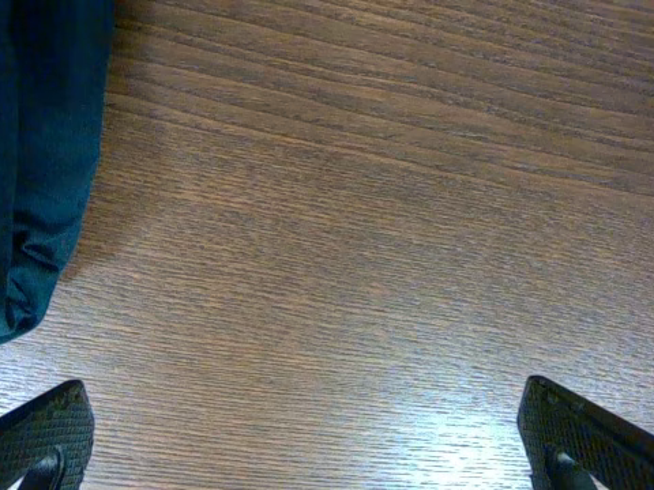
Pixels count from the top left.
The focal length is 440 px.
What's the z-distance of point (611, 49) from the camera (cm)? 15.3 centimeters
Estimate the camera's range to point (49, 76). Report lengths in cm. 11.8 centimeters
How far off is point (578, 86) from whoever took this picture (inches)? 6.1 inches
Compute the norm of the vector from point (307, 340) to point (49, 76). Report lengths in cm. 11.7 centimeters
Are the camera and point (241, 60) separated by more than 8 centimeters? yes
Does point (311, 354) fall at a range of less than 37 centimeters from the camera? yes
